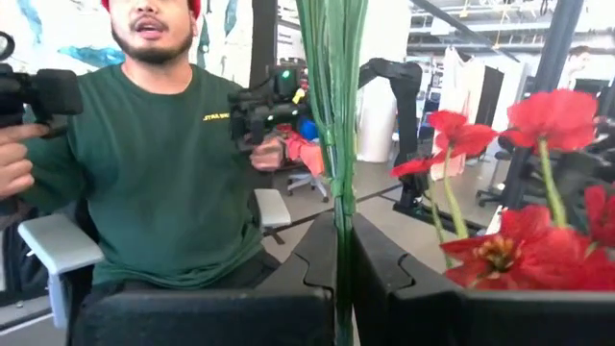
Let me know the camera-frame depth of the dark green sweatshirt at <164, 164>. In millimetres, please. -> 609 mm.
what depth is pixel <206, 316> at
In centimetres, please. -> 3.5 cm.
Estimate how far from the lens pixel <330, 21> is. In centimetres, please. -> 8.7 cm.
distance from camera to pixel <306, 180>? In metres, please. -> 3.379 m.
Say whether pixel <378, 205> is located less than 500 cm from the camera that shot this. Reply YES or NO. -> YES.
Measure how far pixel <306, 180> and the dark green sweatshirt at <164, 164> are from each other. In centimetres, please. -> 278.1 cm.
